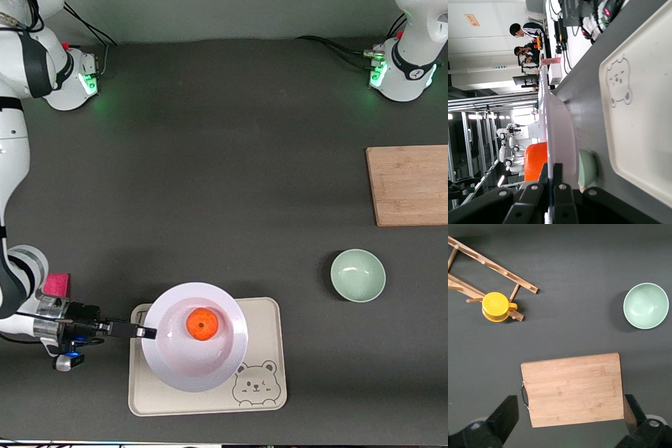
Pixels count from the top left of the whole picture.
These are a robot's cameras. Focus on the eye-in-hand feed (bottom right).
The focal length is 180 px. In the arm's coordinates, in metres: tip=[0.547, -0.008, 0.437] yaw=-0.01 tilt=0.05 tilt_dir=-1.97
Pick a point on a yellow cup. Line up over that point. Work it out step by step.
Yellow cup: at (497, 306)
Where the gripper would land: (582, 339)
Error right in the picture ≈ -0.223 m
Error up in the picture ≈ 0.108 m
Picture right, in the arm's axes = (cos(yaw), sin(yaw)) = (cos(-0.01), sin(-0.01)) = (1.000, -0.010)
Picture up, in the arm's axes = (-sin(yaw), cos(yaw)) = (0.010, 1.000)
Move = error right * picture right + error up * picture up = -0.223 * (1.000, -0.010) + 0.108 * (0.010, 1.000) = (-0.222, 0.110) m
Goal = tip + move = (0.547, -0.008) + (-0.222, 0.110) = (0.325, 0.102) m
Distance to move = sqrt((-0.222)^2 + 0.110^2) = 0.248 m
Already lined up (within 0.02 m)? 0.248 >= 0.02, so no
